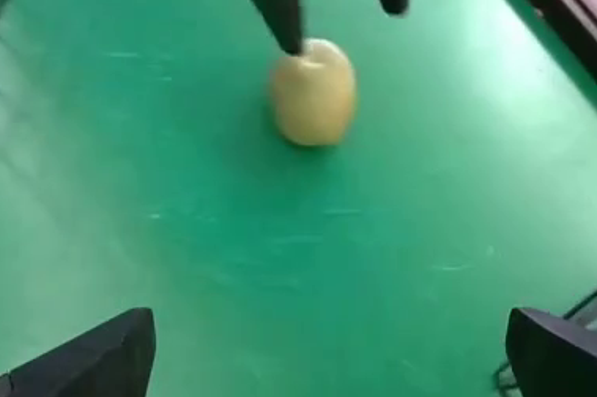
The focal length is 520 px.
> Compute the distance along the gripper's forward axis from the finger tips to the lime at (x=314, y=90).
For the fingertips to be even with the lime at (x=314, y=90), the arm must advance 15.9 cm.
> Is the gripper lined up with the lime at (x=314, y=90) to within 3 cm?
no
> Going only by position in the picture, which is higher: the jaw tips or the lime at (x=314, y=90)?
The lime at (x=314, y=90) is higher in the picture.
